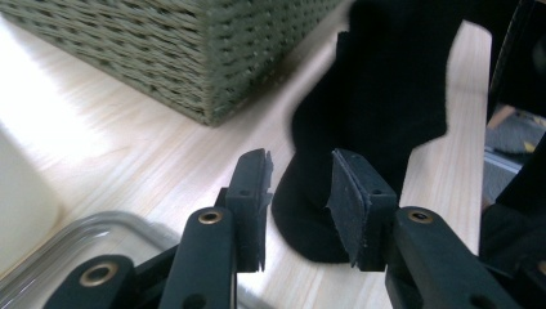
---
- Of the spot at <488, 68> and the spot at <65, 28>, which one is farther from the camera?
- The spot at <488, 68>.
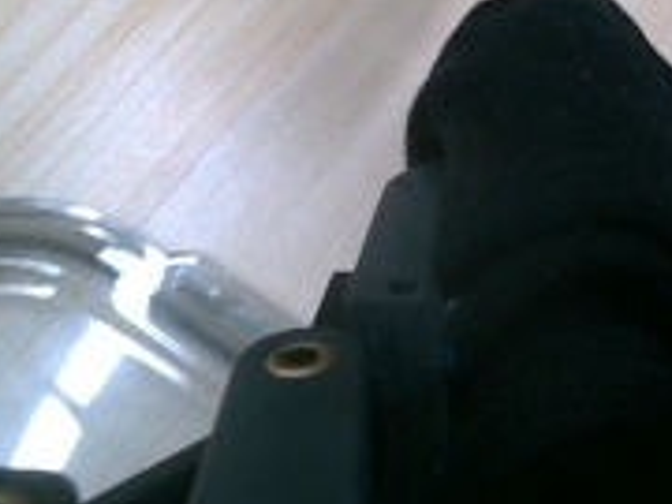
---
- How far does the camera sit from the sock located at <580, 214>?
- 0.07 m.
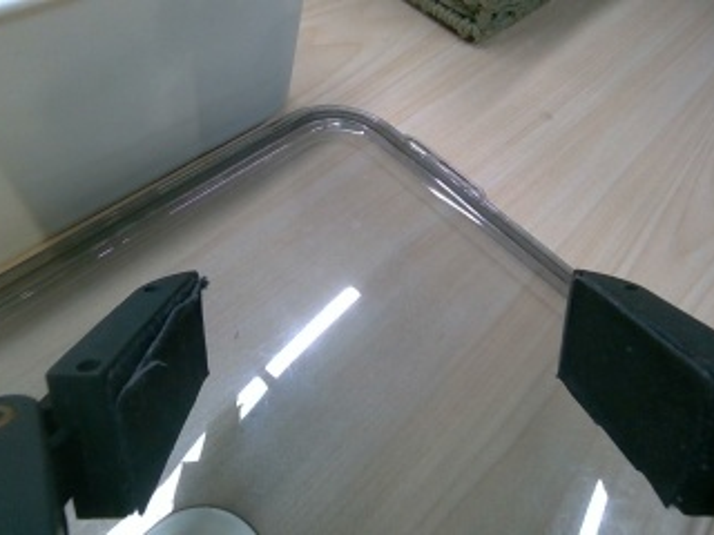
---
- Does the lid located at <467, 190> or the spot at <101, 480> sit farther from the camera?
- The lid located at <467, 190>.
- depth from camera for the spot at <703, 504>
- 0.07 m.
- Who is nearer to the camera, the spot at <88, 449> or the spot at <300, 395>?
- The spot at <88, 449>.
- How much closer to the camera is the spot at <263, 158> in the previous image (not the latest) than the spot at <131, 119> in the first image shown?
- 0.06 m.
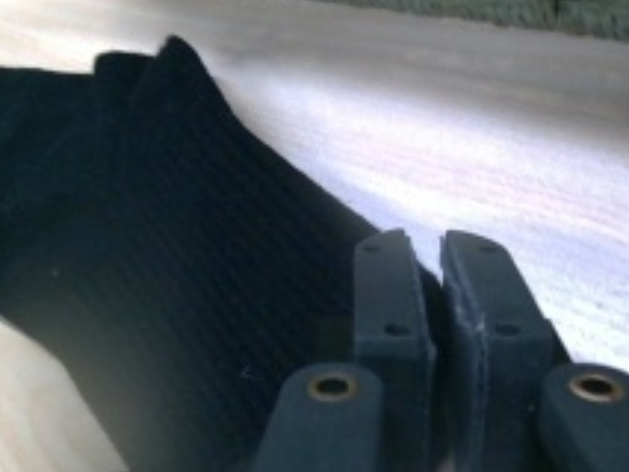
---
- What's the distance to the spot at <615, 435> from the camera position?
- 0.06 m.
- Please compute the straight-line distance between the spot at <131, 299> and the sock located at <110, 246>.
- 0.02 m.
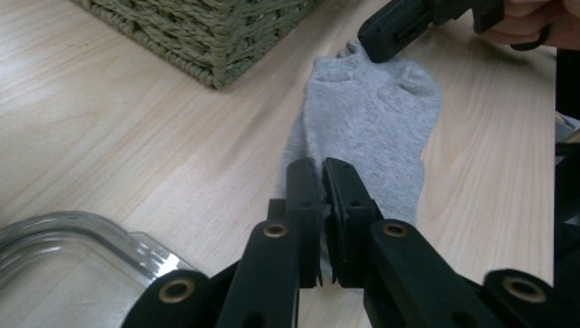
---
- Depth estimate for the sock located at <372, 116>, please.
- 0.17 m.
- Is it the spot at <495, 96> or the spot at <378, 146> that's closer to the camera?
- The spot at <378, 146>.
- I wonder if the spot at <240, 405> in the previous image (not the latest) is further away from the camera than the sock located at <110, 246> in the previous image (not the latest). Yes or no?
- No.
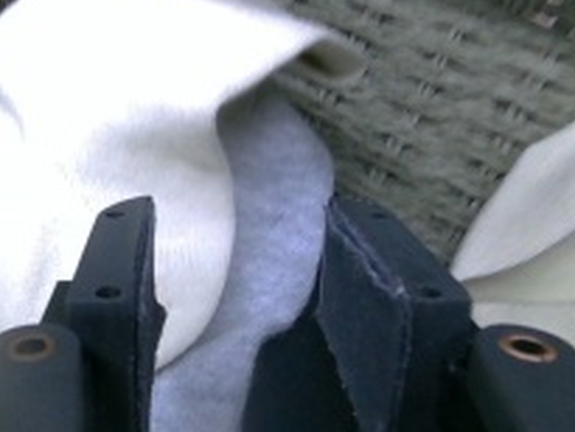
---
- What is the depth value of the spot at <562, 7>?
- 0.19 m.
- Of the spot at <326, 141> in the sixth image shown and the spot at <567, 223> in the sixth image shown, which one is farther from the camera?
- The spot at <326, 141> in the sixth image shown.
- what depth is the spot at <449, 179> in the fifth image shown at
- 0.17 m.
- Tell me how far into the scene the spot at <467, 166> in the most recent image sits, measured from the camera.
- 0.19 m.
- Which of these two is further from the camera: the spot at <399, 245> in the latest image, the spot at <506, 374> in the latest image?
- The spot at <399, 245> in the latest image.
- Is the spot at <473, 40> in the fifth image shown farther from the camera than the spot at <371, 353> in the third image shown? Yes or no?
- Yes.
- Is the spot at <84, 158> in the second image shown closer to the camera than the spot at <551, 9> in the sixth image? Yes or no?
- Yes.
